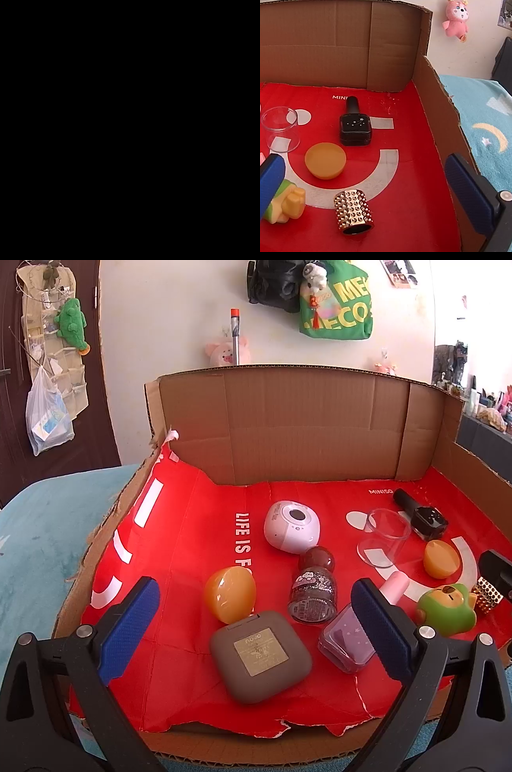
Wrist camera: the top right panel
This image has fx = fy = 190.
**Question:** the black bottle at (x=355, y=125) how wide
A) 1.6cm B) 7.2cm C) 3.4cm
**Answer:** C

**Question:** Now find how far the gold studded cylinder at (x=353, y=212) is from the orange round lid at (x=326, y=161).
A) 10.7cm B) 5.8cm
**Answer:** B

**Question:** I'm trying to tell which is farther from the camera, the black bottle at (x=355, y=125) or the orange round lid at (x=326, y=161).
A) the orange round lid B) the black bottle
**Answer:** B

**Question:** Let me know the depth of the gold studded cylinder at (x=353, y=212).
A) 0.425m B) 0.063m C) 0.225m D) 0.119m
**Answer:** D

